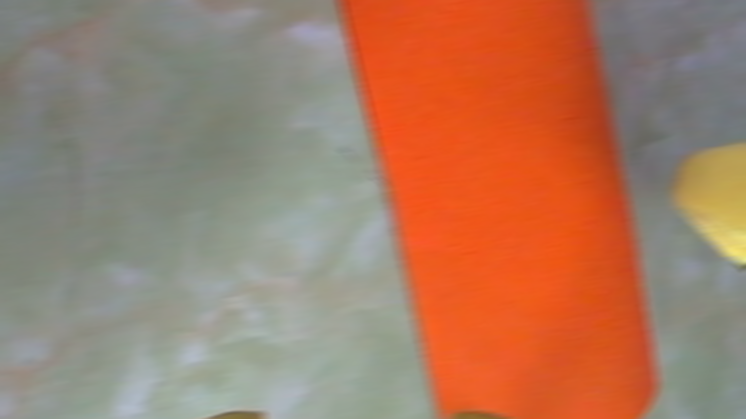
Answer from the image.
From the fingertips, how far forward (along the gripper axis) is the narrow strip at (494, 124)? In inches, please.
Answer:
5.6 in.
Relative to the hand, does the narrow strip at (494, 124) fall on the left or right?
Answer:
Right.
